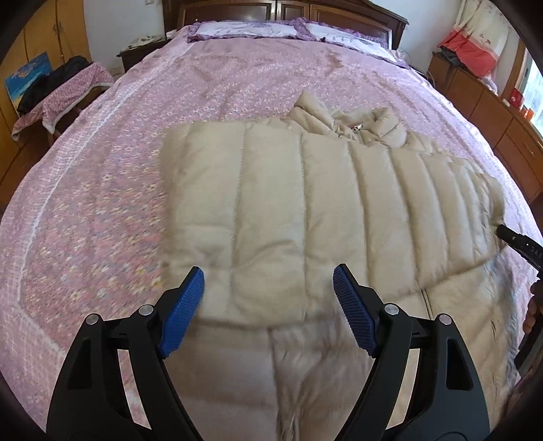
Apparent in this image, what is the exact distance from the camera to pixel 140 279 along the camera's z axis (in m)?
0.144

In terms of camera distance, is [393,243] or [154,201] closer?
[393,243]

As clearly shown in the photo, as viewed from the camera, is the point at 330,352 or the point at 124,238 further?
the point at 124,238

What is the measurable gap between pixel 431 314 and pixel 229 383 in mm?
168

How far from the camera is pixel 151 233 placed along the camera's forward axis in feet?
0.555

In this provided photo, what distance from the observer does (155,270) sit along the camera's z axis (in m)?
0.151

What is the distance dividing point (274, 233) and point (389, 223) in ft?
0.317

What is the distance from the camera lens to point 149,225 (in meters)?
0.173

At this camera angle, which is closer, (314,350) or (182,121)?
(314,350)

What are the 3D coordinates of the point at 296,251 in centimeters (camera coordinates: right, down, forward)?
(1.8, 2.2, 13.3)

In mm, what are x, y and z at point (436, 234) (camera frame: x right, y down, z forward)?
(160, 16, 150)

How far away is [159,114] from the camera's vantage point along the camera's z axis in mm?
293

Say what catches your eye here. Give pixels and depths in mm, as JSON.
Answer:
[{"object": "bed", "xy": [238, 85], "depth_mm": 359}]

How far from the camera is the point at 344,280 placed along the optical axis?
0.321 feet

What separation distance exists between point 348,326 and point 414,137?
0.281m

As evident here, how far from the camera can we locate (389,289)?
133mm

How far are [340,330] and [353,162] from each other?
13.7cm

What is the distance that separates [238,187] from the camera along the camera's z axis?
14.6 cm
